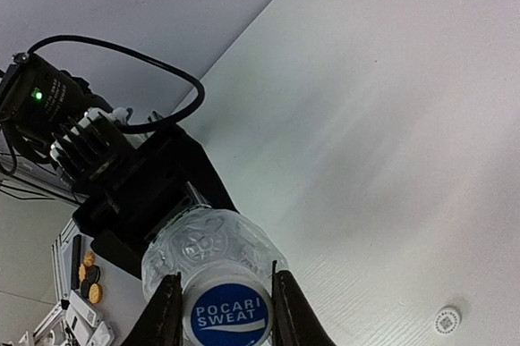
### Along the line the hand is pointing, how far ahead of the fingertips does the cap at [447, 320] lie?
About 0.048 meters.

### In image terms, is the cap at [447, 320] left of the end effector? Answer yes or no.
no

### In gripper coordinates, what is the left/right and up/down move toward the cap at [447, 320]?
0.231 meters right, then 0.187 meters down.

